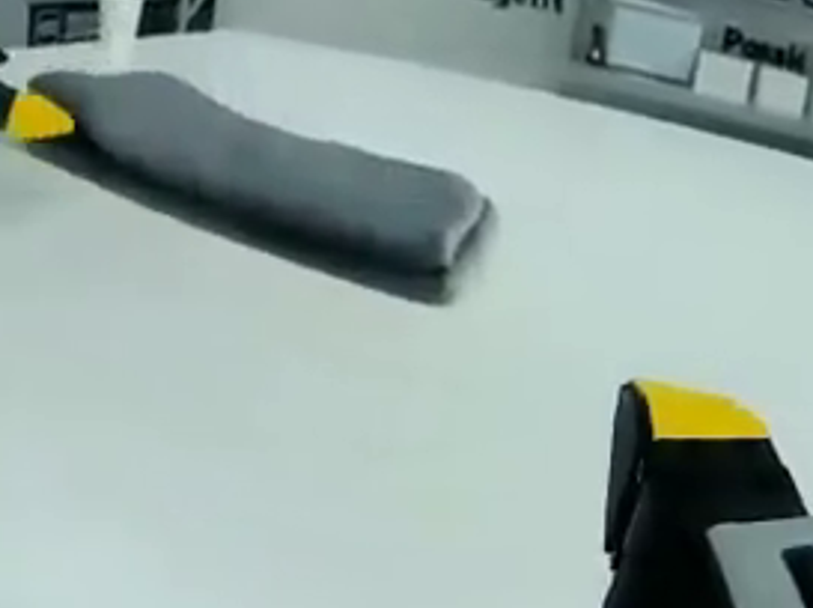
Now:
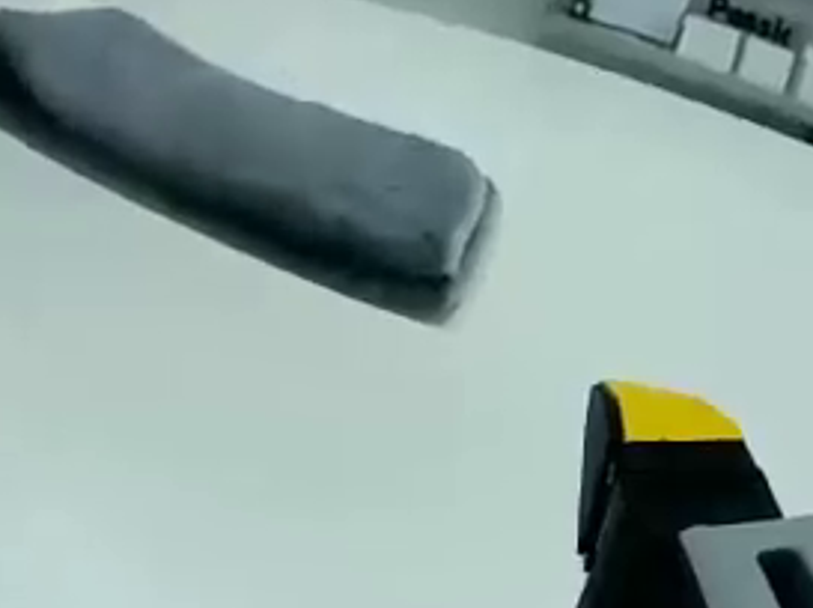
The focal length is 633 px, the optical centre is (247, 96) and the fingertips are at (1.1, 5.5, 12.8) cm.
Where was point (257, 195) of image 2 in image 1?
[285, 211]
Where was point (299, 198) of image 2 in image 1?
[320, 214]
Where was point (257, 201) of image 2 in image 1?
[286, 216]
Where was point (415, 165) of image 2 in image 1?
[421, 185]
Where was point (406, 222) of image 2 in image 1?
[412, 227]
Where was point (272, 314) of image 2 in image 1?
[300, 301]
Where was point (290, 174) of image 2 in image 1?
[312, 196]
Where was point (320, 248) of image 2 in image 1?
[338, 252]
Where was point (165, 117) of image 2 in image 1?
[206, 155]
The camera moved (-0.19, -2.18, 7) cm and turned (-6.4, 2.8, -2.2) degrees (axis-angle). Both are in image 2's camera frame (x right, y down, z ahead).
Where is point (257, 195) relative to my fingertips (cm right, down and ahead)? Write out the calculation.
Match in image 1: (285, 211)
Lens distortion: small
Corrected for the turn = (285, 211) rotated by (6.4, -2.8, 2.2) degrees = (251, 140)
Disparity in y = 140 - 195 = -55 px
Pixels from centre = 140 - 96 = 44 px
Depth = (focal length * move down - pixels from centre * move ahead) / disparity = (633 * (-2.18) - 44 * 7) / (-55) = (-1379.94 - 308) / (-55) = -1687.94 / (-55) = 30.7 cm
Right of the camera = (x - centre x) * depth / focal length = (257 - 247) * 30.7 / 633 = 0.5 cm
Down from the camera = (y - centre y) * depth / focal length = (195 - 96) * 30.7 / 633 = 4.8 cm
From the fingertips = (right, down, depth) - fingertips = (0.5, 4.8, 30.7) - (1.1, 5.5, 12.8) = (-0.6, -0.7, 17.9) cm
Between the fingers? no
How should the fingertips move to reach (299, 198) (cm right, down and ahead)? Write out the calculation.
Match in image 1: (320, 214)
Lens distortion: small
Corrected for the turn = (320, 214) rotated by (6.4, -2.8, 2.2) degrees = (285, 144)
Disparity in y = 144 - 198 = -54 px
Pixels from centre = 144 - 96 = 48 px
Depth = (focal length * move down - pixels from centre * move ahead) / disparity = (633 * (-2.18) - 48 * 7) / (-54) = (-1379.94 - 336) / (-54) = -1715.94 / (-54) = 31.8 cm
Right of the camera = (x - centre x) * depth / focal length = (299 - 247) * 31.8 / 633 = 2.6 cm
Down from the camera = (y - centre y) * depth / focal length = (198 - 96) * 31.8 / 633 = 5.1 cm
From the fingertips = (right, down, depth) - fingertips = (2.6, 5.1, 31.8) - (1.1, 5.5, 12.8) = (1.5, -0.4, 19.0) cm
Between the fingers? no
